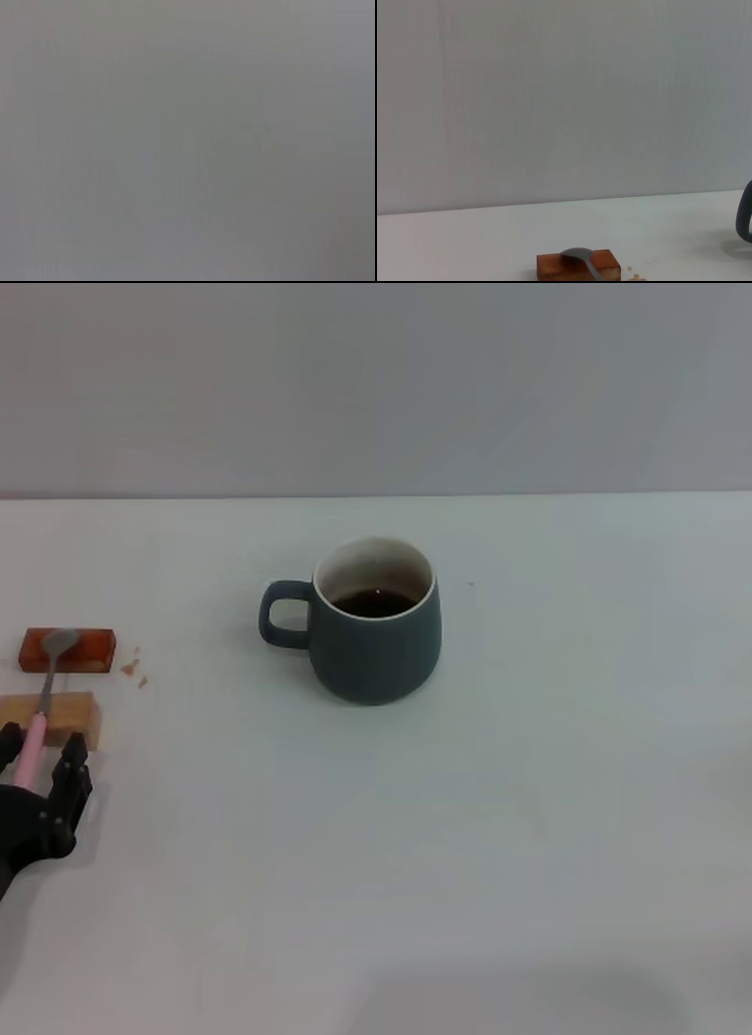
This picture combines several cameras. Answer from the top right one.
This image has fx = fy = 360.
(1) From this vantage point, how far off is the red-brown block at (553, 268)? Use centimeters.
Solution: I'd estimate 26.9 centimeters.
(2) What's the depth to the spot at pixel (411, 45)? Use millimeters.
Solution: That's 391 millimeters.
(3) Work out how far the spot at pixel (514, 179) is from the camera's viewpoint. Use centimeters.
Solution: It's 44.8 centimeters away.
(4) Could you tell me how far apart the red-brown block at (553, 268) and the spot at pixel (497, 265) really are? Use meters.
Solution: I'd say 0.072 meters.
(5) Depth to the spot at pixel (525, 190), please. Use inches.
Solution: Somewhere near 17.9 inches.
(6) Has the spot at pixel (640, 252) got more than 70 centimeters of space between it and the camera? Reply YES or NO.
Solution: NO
